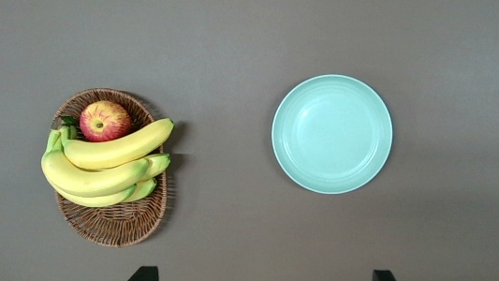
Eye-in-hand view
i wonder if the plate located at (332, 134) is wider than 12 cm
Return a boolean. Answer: true
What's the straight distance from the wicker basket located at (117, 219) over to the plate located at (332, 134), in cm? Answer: about 42.3 cm
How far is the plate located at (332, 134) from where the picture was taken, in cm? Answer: about 62.4 cm
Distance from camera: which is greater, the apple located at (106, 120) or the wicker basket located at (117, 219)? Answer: the wicker basket
